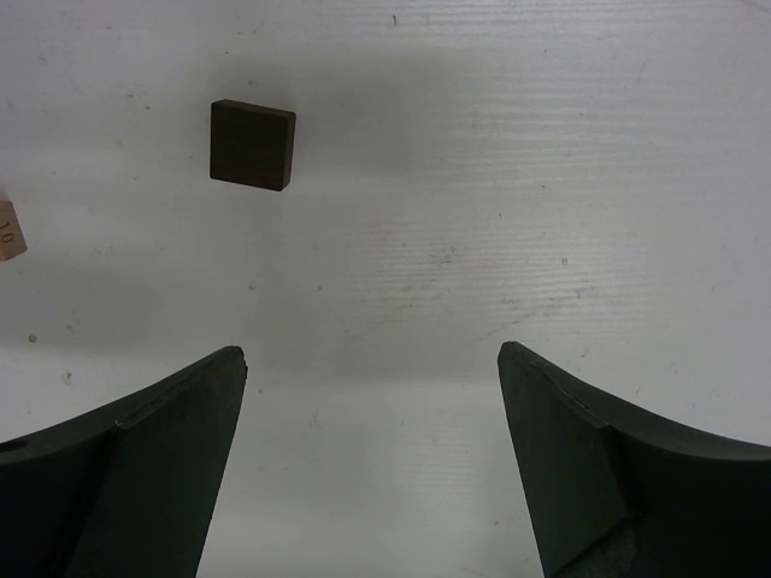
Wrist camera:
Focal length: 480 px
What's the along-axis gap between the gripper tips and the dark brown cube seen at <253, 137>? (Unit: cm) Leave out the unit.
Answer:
8.2
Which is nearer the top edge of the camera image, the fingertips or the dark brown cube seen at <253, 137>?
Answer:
the dark brown cube seen at <253, 137>
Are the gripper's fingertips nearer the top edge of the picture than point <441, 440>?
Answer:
yes
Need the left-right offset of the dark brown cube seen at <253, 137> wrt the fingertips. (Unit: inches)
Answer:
left by 1.8
